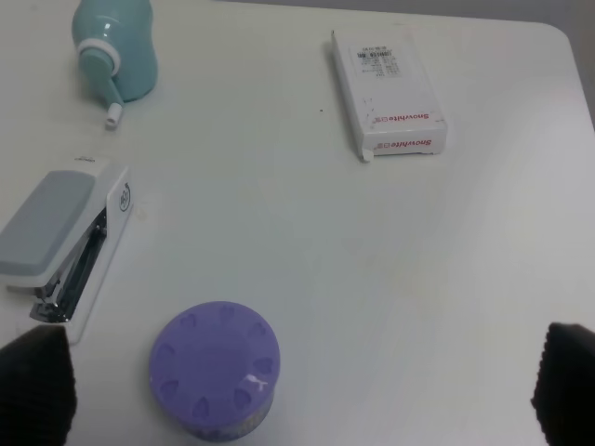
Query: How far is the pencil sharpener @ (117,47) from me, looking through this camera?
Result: 47.8cm
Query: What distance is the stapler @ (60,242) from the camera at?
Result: 35.6cm
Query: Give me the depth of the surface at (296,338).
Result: 39.3cm
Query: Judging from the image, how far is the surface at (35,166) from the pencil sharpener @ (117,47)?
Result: 12.4cm
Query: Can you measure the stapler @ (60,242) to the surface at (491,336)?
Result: 29.5cm
